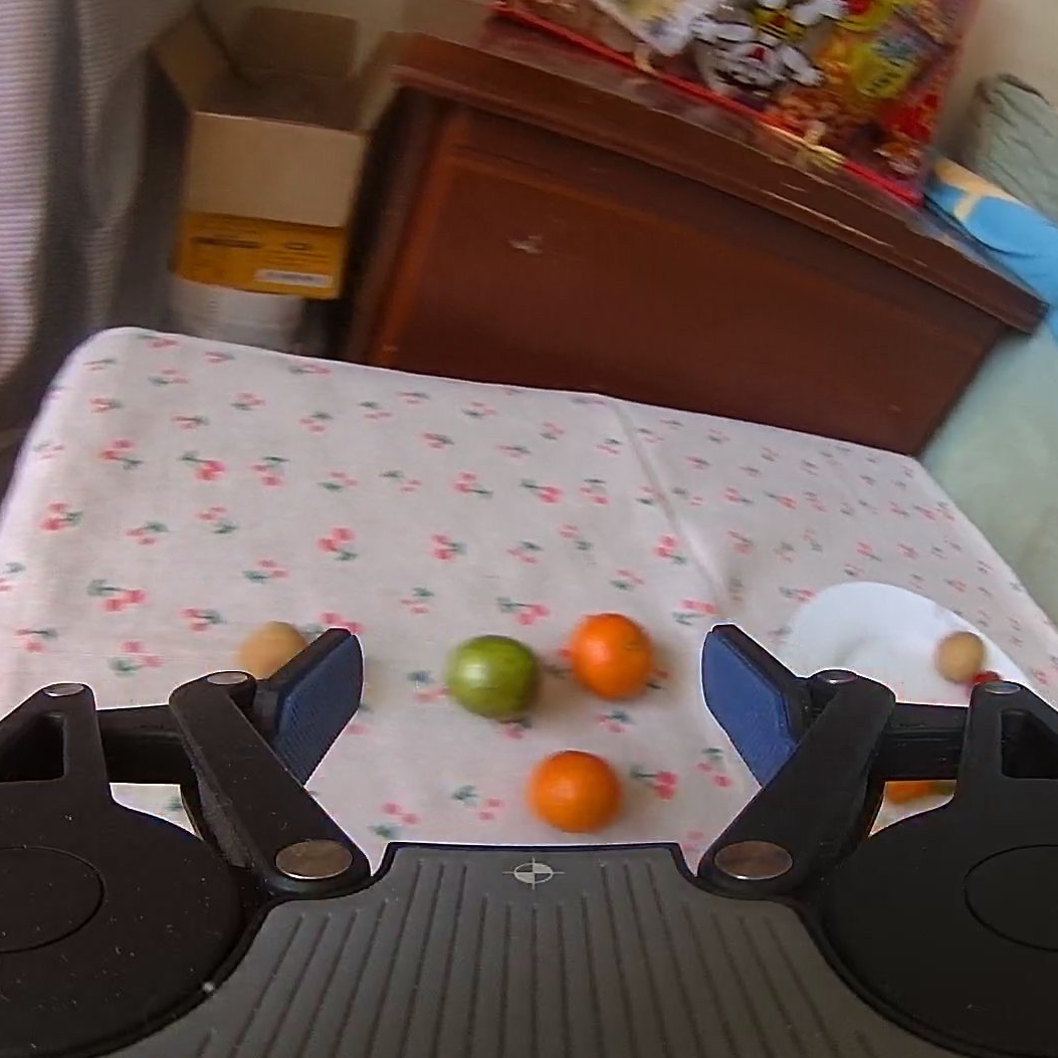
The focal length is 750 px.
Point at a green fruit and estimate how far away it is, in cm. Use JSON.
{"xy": [492, 675], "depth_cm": 23.9}
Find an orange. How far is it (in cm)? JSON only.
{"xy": [576, 793], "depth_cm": 21.6}
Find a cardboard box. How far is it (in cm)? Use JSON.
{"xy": [241, 208], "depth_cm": 47.3}
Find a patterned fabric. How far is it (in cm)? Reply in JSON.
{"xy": [196, 493], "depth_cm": 27.9}
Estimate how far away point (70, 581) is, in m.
0.22
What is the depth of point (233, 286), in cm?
52.6
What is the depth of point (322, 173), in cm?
47.3
